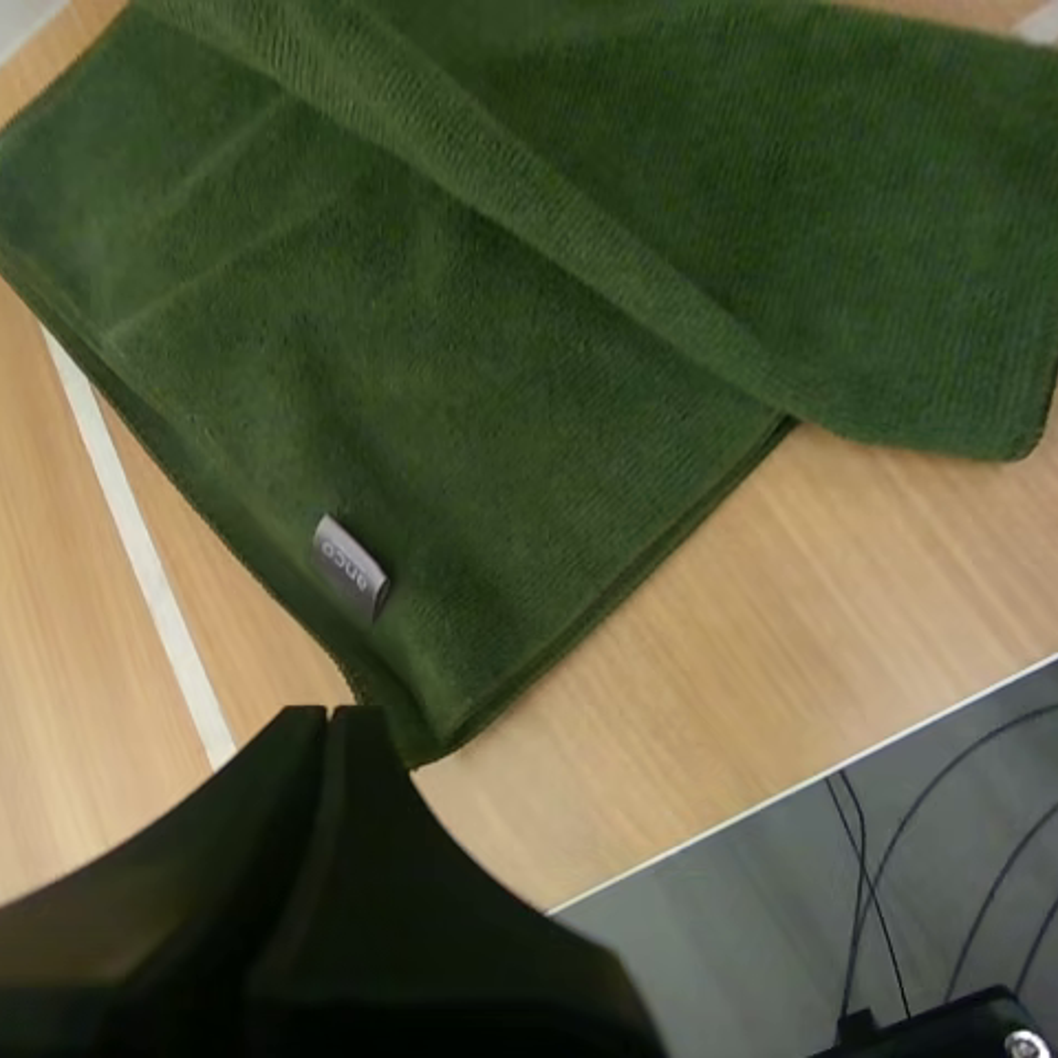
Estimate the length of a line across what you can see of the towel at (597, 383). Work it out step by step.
Real size ~ 33.2 cm
Opposite edges: (95, 383), (1054, 383)
Size in pixels = 1054 - 95 = 959 px
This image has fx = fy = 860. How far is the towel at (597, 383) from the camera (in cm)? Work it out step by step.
Depth = focal length * real size / size in pixels = 860 * 33.2 / 959 = 29.8 cm
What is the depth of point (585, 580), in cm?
26.2
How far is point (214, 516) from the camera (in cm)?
32.0
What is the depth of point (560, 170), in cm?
28.4
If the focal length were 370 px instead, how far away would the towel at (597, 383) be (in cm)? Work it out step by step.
Depth = focal length * real size / size in pixels = 370 * 33.2 / 959 = 12.8 cm
